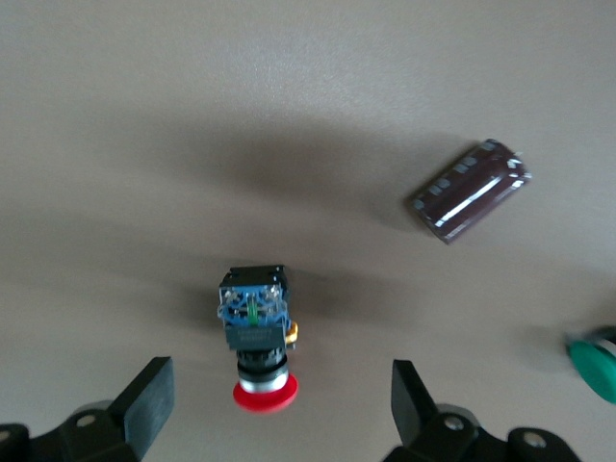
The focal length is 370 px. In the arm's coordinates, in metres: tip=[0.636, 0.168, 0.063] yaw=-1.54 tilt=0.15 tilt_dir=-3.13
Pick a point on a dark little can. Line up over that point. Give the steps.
Dark little can: pixel (469, 190)
Where the gripper would land: (290, 318)
Error right in the image ≈ 0.090 m
Error up in the image ≈ 0.071 m
Image right, in the arm's axes = (cos(yaw), sin(yaw)) = (cos(-1.54), sin(-1.54)) = (0.031, -1.000)
Image up, in the arm's axes = (-sin(yaw), cos(yaw)) = (1.000, 0.031)
Move = error right × image right + error up × image up = 0.090 × (0.031, -1.000) + 0.071 × (1.000, 0.031) = (0.074, -0.088) m
New position = tip + move = (0.636, 0.168) + (0.074, -0.088) = (0.710, 0.080) m
Length of the move = √(0.074² + (-0.088)²) = 0.115 m
Already lined up (within 0.02 m)? 0.115 ≥ 0.02, so no
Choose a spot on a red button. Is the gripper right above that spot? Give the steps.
Red button: pixel (255, 339)
Where the gripper would land: (290, 318)
Error right in the image ≈ -0.019 m
Error up in the image ≈ -0.008 m
Image right, in the arm's axes = (cos(yaw), sin(yaw)) = (cos(-1.54), sin(-1.54)) = (0.031, -1.000)
Image up, in the arm's axes = (-sin(yaw), cos(yaw)) = (1.000, 0.031)
Move = error right × image right + error up × image up = -0.019 × (0.031, -1.000) + (-0.008) × (1.000, 0.031) = (-0.009, 0.019) m
New position = tip + move = (0.636, 0.168) + (-0.009, 0.019) = (0.627, 0.187) m
Length of the move = √((-0.009)² + 0.019²) = 0.021 m
Lined up (within 0.02 m)? 0.021 ≥ 0.02, so no
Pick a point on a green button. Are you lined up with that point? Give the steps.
Green button: pixel (592, 366)
Where the gripper would land: (290, 318)
Error right in the image ≈ 0.179 m
Error up in the image ≈ -0.036 m
Image right, in the arm's axes = (cos(yaw), sin(yaw)) = (cos(-1.54), sin(-1.54)) = (0.031, -1.000)
Image up, in the arm's axes = (-sin(yaw), cos(yaw)) = (1.000, 0.031)
Move = error right × image right + error up × image up = 0.179 × (0.031, -1.000) + (-0.036) × (1.000, 0.031) = (-0.030, -0.180) m
New position = tip + move = (0.636, 0.168) + (-0.030, -0.180) = (0.606, -0.012) m
Length of the move = √((-0.030)² + (-0.180)²) = 0.182 m
Lined up (within 0.02 m)? 0.182 ≥ 0.02, so no
